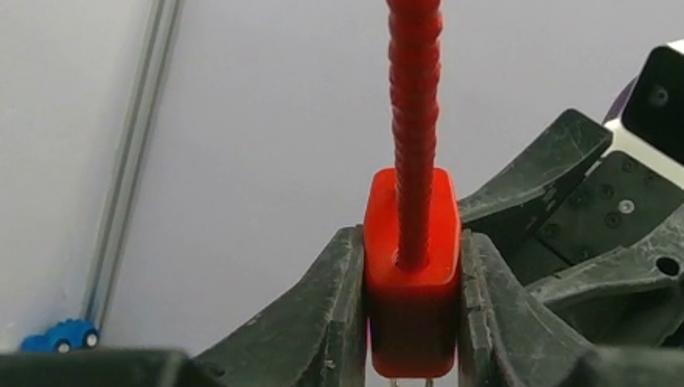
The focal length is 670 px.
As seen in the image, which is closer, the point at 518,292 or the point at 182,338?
the point at 518,292

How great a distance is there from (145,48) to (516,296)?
938mm

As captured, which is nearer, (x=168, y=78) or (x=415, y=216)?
(x=415, y=216)

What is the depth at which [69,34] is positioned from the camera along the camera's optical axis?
0.851 metres

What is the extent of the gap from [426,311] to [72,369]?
92mm

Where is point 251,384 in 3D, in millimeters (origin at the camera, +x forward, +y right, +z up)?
(69, -9, -19)

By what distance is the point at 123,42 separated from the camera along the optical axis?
0.934m

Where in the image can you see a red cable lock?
[411,296]

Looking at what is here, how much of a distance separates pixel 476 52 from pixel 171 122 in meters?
0.449

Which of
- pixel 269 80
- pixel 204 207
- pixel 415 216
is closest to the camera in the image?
pixel 415 216

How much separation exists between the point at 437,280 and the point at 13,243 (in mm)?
878

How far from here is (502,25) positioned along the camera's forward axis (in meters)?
0.772

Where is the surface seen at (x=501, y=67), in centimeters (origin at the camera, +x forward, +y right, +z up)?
(77.7, 19.0, 15.0)

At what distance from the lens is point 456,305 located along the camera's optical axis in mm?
123

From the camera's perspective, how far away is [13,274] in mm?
906

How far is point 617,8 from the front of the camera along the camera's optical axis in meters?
0.716

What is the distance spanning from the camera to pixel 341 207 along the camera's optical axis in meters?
0.881

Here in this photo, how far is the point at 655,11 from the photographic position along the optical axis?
699 millimetres
